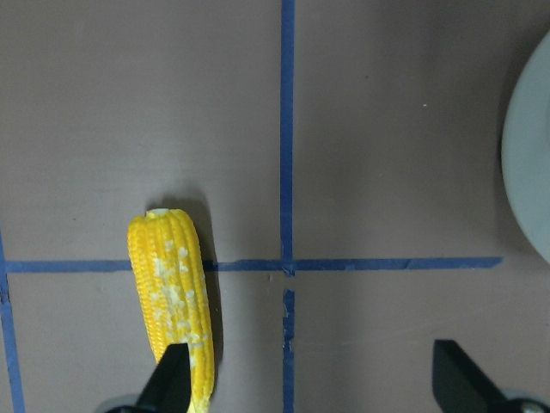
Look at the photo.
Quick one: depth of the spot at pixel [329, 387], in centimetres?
32.4 centimetres

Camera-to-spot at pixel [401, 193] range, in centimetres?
30.0 centimetres

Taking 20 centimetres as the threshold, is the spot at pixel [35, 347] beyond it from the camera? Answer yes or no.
yes

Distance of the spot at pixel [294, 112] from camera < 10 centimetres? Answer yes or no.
no

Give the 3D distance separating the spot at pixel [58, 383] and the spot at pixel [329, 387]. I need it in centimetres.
21.6 centimetres

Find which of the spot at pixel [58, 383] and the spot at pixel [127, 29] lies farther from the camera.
the spot at pixel [58, 383]

